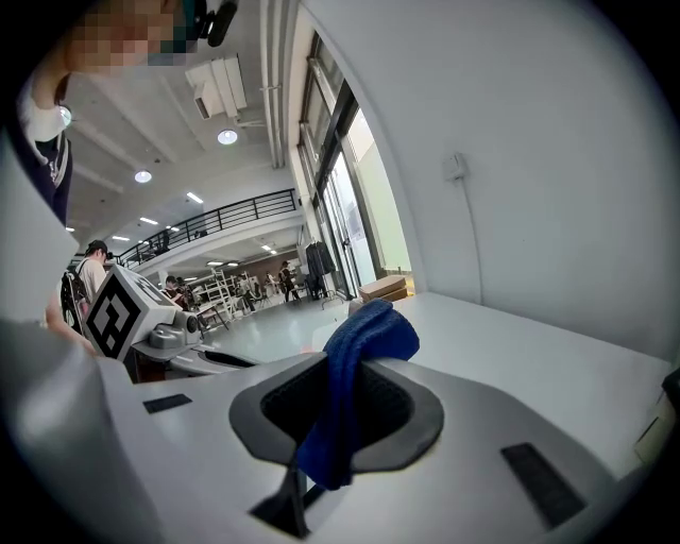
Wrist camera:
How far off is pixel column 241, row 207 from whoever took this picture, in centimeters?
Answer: About 414.2 cm
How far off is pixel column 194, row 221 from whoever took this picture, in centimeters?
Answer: About 377.1 cm
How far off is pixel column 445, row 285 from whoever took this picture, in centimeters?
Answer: About 64.5 cm
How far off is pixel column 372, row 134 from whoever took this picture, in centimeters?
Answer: About 74.7 cm
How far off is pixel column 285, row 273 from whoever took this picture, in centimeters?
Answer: About 434.9 cm
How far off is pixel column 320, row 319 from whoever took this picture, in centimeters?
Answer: About 288.8 cm
